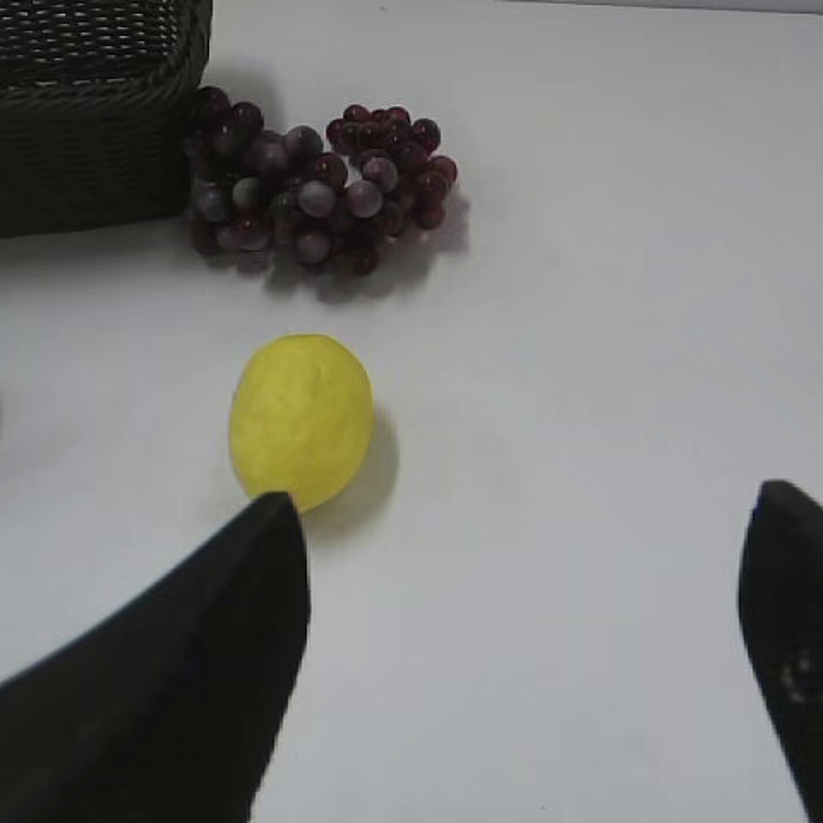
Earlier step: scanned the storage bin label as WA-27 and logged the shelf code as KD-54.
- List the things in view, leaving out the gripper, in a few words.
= Basket, grapes, yellow fruit, white surface
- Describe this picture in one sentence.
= A yellow fruit and a bunch of dark red grapes lie on a white surface near a dark woven basket, with two black gripper fingers in the foreground.
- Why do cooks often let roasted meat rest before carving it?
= Resting helps the meat keep more of its juices when it is cut.
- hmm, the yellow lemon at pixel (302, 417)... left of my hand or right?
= left
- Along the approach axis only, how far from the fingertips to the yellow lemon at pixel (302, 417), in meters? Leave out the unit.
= 0.199
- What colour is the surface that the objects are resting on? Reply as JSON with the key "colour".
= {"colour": "white"}
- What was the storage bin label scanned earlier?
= WA-27
